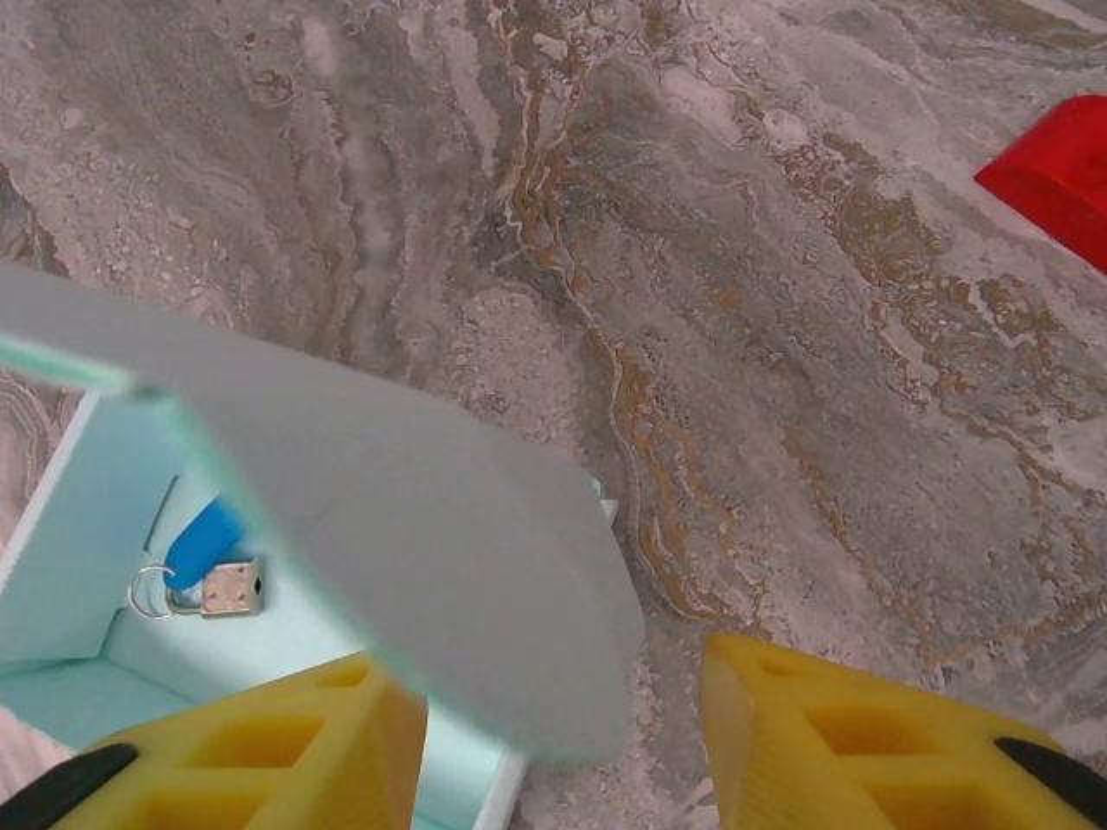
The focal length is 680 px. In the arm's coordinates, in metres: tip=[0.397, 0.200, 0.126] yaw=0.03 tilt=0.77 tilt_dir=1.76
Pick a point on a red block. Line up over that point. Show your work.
Red block: at (1050, 173)
Spot straight below the gripper: (619, 652)
Error right in the image ~ 0.130 m
Error up in the image ~ 0.126 m
Image right, in the arm's axes = (cos(yaw), sin(yaw)) = (cos(0.03), sin(0.03)) = (1.000, 0.030)
Image up, in the arm's axes = (-sin(yaw), cos(yaw)) = (-0.030, 1.000)
Move = error right * image right + error up * image up = 0.130 * (1.000, 0.030) + 0.126 * (-0.030, 1.000) = (0.126, 0.130) m
Goal = tip + move = (0.397, 0.200) + (0.126, 0.130) = (0.523, 0.330) m
Distance to move = sqrt(0.126**2 + 0.130**2) = 0.181 m
Lined up before the move (within 0.02 m)? 0.181 >= 0.02, so no
